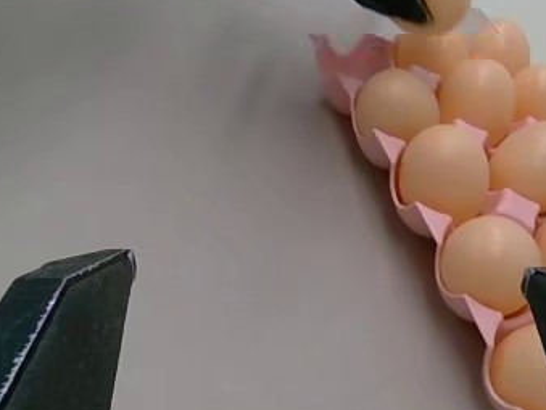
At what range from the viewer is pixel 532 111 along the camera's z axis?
0.327 meters

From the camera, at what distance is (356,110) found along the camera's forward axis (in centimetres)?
30.1

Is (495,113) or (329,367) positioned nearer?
(329,367)

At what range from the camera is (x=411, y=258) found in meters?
0.287

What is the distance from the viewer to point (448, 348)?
256 millimetres

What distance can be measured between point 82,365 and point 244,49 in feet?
0.991

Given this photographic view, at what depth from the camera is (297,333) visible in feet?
0.796

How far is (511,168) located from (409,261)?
0.201 ft

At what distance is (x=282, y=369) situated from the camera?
230 mm

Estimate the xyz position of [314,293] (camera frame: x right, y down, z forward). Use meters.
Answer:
(0.017, 0.036, 0.259)

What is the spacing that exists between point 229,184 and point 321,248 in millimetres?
51

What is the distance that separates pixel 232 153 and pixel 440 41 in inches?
5.06

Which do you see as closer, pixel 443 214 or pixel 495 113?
pixel 443 214

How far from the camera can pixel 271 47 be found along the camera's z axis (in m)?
0.368

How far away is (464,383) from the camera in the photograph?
0.805 feet

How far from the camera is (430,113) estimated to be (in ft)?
0.970

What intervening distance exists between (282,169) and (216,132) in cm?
3.7

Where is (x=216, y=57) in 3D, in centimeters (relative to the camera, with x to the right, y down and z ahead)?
(-3.0, -8.0, 35.0)

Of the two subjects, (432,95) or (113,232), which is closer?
(113,232)

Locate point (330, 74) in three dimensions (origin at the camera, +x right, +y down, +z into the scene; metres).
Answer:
(0.030, -0.067, 0.332)

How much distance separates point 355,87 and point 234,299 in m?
0.137
